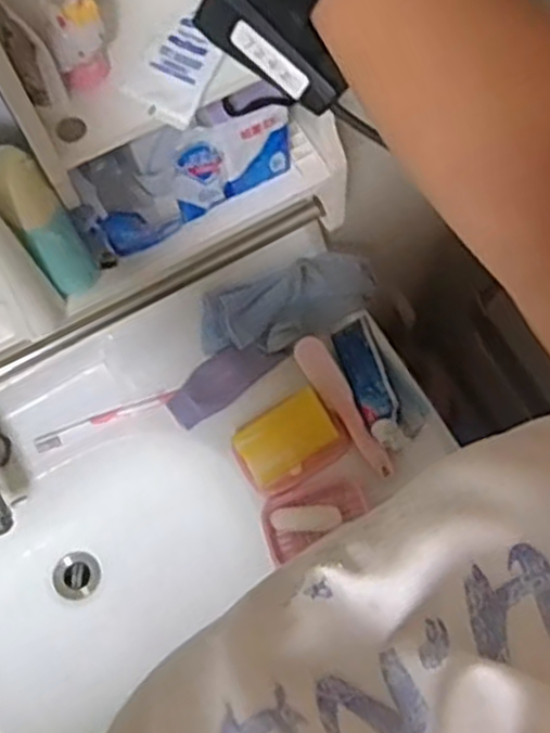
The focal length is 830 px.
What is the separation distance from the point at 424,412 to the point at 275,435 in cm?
18.2

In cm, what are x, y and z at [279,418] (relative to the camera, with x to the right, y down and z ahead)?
(0.7, 6.3, 100.1)

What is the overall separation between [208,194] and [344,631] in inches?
20.65

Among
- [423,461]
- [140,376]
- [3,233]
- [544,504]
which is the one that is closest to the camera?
[544,504]

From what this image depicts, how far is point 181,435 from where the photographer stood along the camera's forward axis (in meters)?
1.04

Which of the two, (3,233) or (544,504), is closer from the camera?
(544,504)

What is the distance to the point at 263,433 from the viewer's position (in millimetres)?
998

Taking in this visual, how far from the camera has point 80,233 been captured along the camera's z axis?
686mm

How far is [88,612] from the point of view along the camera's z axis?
113.1 cm

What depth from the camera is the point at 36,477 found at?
1.04 m

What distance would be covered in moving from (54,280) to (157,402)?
1.188 ft

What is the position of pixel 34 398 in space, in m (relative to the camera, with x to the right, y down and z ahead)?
(-0.291, 0.040, 1.044)

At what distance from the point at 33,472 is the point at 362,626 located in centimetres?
82.9

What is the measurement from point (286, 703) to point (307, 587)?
51 mm

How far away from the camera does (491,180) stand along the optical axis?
0.29 m

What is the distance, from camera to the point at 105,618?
113.7cm

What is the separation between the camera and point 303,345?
1003mm

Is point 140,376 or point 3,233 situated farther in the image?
point 140,376

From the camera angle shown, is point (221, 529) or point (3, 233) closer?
point (3, 233)

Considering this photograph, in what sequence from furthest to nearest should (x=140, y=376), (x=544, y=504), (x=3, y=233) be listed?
(x=140, y=376), (x=3, y=233), (x=544, y=504)

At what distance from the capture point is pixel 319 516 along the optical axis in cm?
97.5

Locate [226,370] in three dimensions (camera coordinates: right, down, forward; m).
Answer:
(-0.058, 0.005, 1.027)

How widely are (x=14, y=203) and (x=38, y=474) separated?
0.52m
